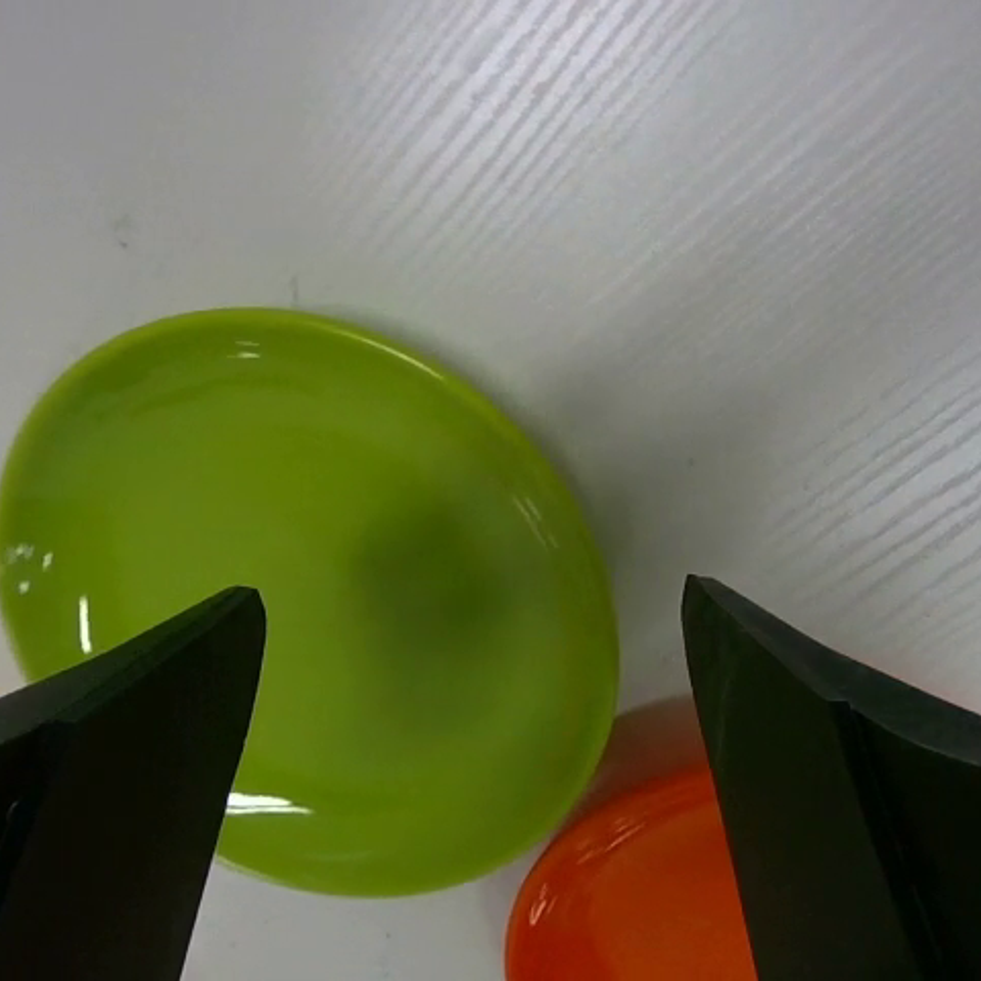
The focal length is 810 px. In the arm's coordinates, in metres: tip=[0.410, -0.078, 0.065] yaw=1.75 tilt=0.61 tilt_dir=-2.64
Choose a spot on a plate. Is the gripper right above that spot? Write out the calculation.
Plate: at (285, 454)
Spot straight below the gripper: (511, 535)
Gap right in the image ≈ -0.053 m
Gap up in the image ≈ 0.017 m
Image right, in the arm's axes = (cos(yaw), sin(yaw)) = (cos(1.75), sin(1.75)) = (-0.178, 0.984)
Image up, in the arm's axes = (-sin(yaw), cos(yaw)) = (-0.984, -0.178)
Move = gap right · image right + gap up · image up = -0.053 · (-0.178, 0.984) + 0.017 · (-0.984, -0.178) = (-0.007, -0.055) m
Target = tip + move = (0.410, -0.078) + (-0.007, -0.055) = (0.403, -0.133) m
Length of the move = √((-0.007)² + (-0.055)²) = 0.055 m
Lined up (within 0.02 m)? 0.055 ≥ 0.02, so no
